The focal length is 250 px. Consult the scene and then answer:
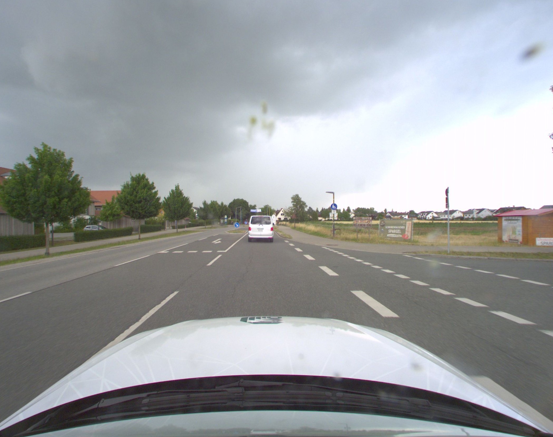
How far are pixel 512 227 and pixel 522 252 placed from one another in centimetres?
716

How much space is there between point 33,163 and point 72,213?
11.6 feet

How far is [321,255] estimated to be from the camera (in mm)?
11291

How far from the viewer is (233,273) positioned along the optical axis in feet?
24.2

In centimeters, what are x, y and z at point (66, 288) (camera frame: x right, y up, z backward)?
(-494, -163, -559)

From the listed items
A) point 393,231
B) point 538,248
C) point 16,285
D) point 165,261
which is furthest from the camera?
point 393,231

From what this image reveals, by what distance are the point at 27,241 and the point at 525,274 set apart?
2966cm

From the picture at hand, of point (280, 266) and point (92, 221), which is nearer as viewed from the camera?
point (280, 266)

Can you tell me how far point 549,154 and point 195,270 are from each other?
55.6 ft

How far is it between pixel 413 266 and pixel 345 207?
1440 cm

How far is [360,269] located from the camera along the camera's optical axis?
8.07 m

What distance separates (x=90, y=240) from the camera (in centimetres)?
2687

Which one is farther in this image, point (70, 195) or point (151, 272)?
point (70, 195)

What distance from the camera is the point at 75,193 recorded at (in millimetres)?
15295

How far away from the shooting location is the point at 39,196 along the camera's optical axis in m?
13.5

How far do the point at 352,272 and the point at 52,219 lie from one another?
1780 centimetres

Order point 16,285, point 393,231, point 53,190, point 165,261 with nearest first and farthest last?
point 16,285, point 165,261, point 53,190, point 393,231

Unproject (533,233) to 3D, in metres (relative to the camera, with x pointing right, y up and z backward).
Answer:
(16.38, -0.97, -17.70)

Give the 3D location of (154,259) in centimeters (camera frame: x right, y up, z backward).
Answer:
(-506, -166, -1010)

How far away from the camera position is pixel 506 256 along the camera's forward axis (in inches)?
486

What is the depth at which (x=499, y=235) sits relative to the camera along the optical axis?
778 inches

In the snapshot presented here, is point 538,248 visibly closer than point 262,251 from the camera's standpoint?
No

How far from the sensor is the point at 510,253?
12.9 metres
